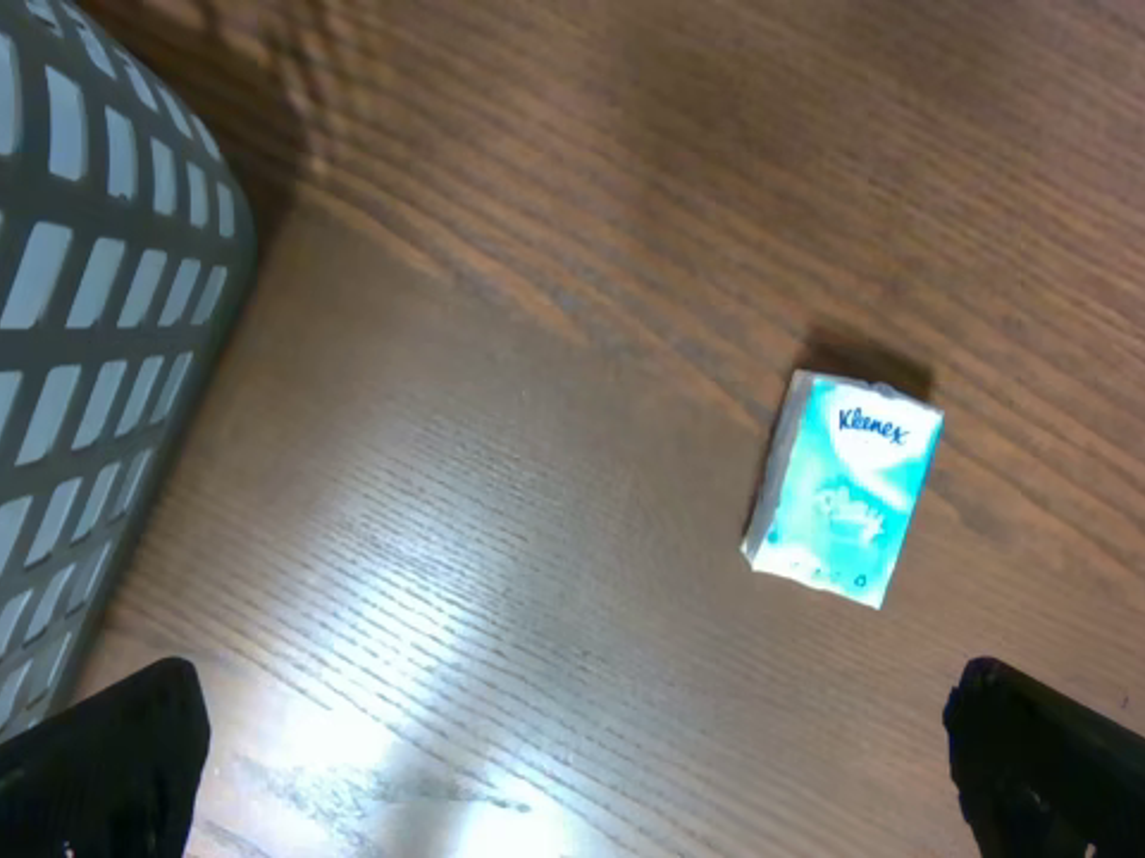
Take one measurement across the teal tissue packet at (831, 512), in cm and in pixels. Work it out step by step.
Physical size ≈ 7.4 cm
Edge pixels: (809, 584), (872, 386)
Size in the image = sqrt((872 - 809)^2 + (584 - 386)^2) = 208 px
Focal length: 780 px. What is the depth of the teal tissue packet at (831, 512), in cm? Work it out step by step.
Distance from the camera = focal length * physical size / size in the image = 780 * 7.4 / 208 = 27.8 cm
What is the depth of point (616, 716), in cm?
31.8
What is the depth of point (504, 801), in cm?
32.4
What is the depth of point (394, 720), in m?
0.323
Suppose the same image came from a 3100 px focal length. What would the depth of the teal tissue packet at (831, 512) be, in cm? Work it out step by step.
Distance from the camera = focal length * physical size / size in the image = 3100 * 7.4 / 208 = 110.3 cm
